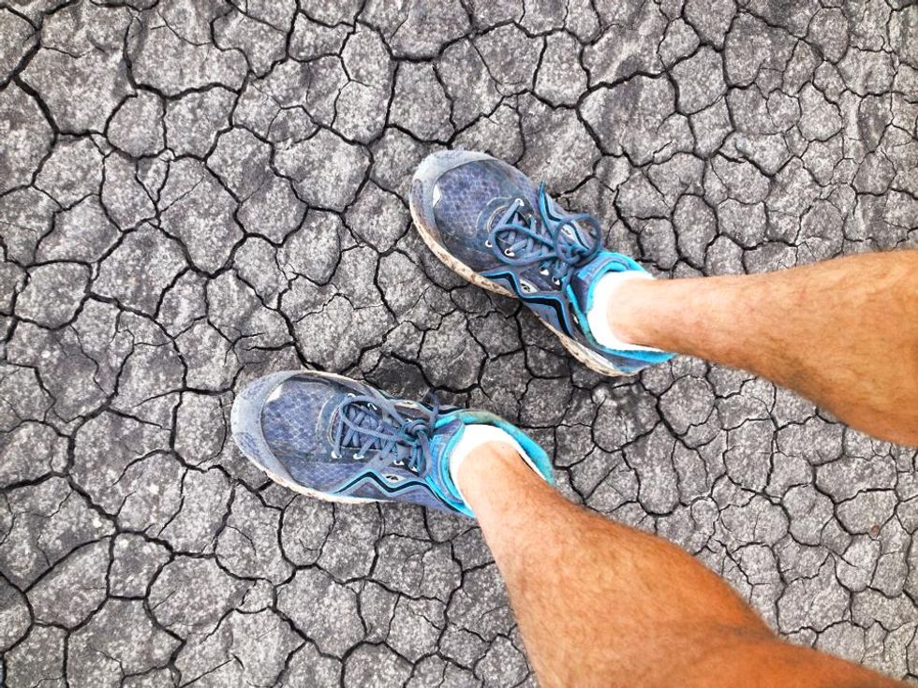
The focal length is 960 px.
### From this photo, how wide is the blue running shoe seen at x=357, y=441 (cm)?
10.2

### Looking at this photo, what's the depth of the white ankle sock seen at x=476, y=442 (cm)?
81.6

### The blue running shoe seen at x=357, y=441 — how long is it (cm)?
28.5

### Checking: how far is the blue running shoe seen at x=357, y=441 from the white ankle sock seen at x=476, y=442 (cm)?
11.0

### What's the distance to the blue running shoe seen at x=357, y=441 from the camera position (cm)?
84.9

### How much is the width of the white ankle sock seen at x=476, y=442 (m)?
0.068

